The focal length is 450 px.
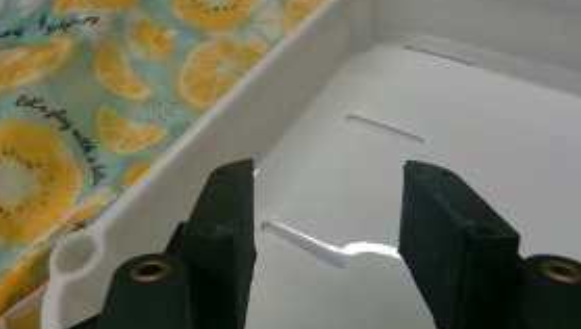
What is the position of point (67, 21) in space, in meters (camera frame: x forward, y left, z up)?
(0.208, 0.102, 0.066)

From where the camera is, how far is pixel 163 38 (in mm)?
225

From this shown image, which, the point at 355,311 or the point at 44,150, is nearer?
the point at 355,311

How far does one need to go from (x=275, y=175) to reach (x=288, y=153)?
0.012m

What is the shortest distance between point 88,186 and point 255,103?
7.2 cm

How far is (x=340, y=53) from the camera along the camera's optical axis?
0.213 m

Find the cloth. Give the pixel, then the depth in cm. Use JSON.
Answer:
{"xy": [7, 76], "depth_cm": 18.5}

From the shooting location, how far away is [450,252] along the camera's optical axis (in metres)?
0.076

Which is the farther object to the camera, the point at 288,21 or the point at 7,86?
the point at 288,21

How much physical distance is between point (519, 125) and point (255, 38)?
126mm

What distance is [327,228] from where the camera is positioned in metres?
0.165

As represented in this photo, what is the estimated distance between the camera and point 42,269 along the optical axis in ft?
0.450

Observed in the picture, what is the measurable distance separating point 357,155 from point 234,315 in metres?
0.119

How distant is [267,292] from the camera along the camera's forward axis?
5.99 inches

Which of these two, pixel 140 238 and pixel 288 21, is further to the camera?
pixel 288 21

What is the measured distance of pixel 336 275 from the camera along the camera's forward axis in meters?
0.153

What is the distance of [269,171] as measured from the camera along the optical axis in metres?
0.184

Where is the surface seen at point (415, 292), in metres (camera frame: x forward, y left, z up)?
(0.146, -0.040, -0.041)
